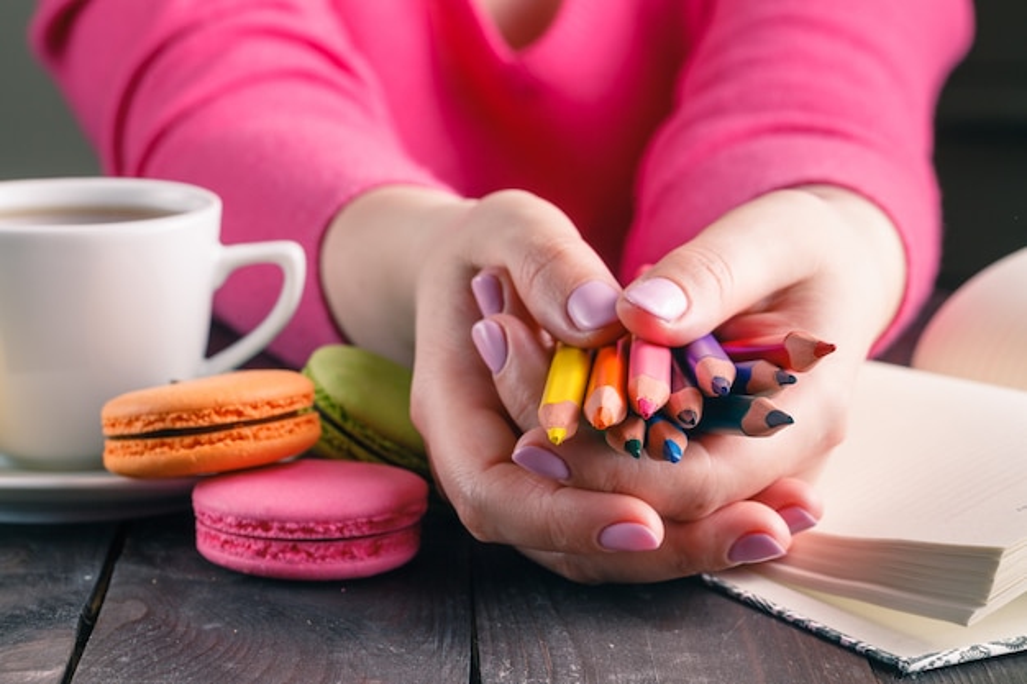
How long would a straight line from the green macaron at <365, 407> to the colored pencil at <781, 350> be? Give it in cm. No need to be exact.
12 centimeters.

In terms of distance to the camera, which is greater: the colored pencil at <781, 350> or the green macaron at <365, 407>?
The green macaron.

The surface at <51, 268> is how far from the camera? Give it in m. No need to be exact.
0.46 meters.

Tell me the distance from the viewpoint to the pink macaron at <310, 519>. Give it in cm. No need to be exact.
43 centimeters.

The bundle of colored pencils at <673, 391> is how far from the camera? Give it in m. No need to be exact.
0.39 meters.

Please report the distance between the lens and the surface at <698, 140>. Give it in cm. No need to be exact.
60 centimeters.

